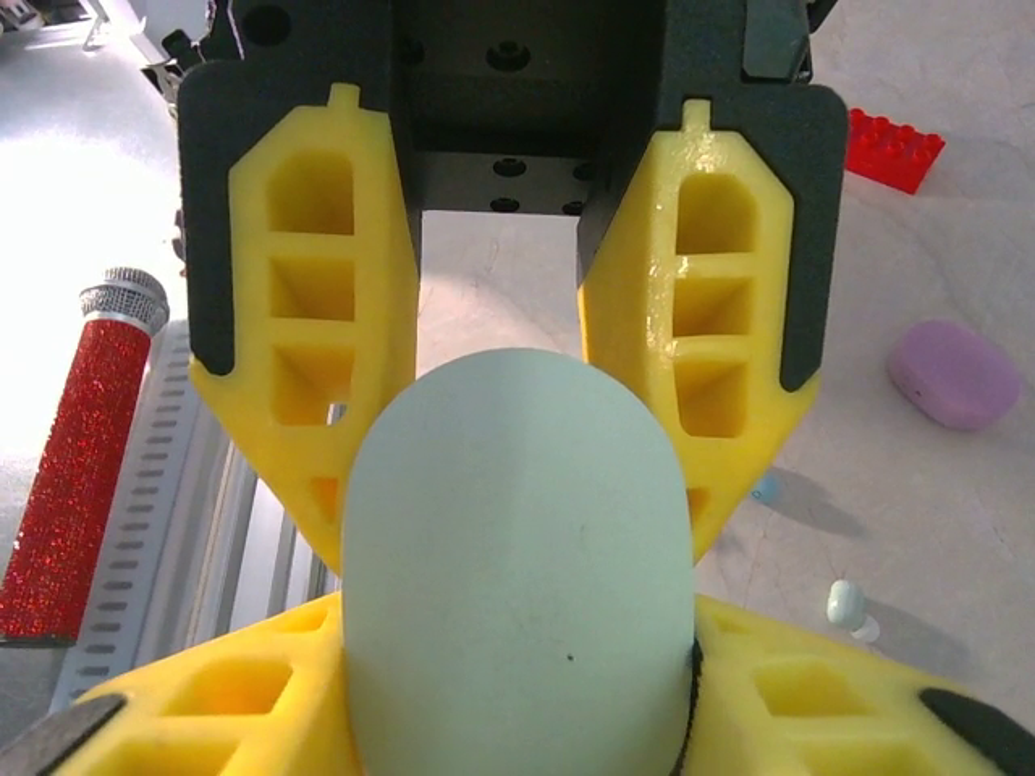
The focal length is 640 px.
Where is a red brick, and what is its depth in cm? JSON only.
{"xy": [887, 149], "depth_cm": 39.5}
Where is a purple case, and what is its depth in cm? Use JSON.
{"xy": [954, 372], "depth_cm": 31.7}
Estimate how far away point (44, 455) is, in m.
0.356
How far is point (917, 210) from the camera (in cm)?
39.6
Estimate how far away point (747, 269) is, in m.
0.082
